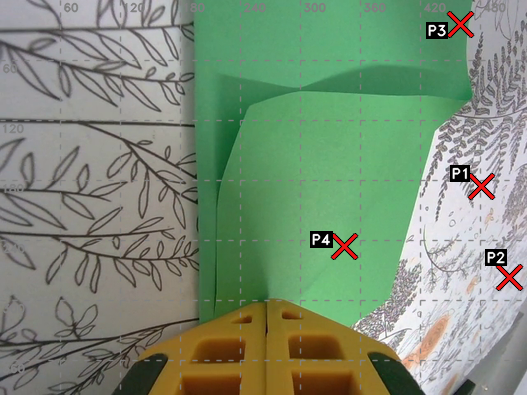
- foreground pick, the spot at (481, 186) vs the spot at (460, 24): the spot at (460, 24)
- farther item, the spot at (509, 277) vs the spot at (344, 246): the spot at (509, 277)
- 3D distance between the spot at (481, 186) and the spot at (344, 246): 0.114 metres
